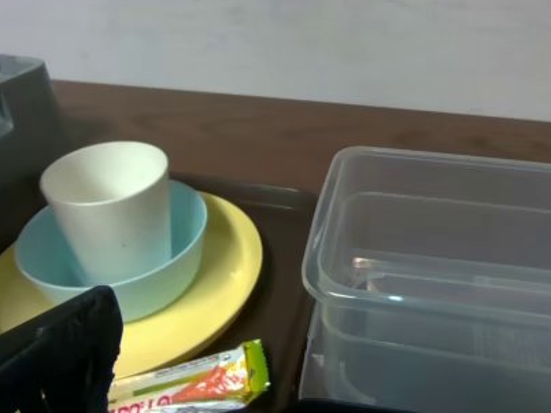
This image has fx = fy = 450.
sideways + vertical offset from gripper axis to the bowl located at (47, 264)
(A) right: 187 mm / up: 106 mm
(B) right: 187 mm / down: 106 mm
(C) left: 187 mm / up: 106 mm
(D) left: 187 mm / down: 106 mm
(D) left: 187 mm / down: 106 mm

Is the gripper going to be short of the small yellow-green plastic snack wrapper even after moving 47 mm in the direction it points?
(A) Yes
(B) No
(A) Yes

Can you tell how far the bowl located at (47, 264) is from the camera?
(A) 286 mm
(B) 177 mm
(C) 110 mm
(A) 286 mm

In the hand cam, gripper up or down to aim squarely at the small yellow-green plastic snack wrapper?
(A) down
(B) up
(A) down

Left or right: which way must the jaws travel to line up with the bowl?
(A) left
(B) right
(A) left

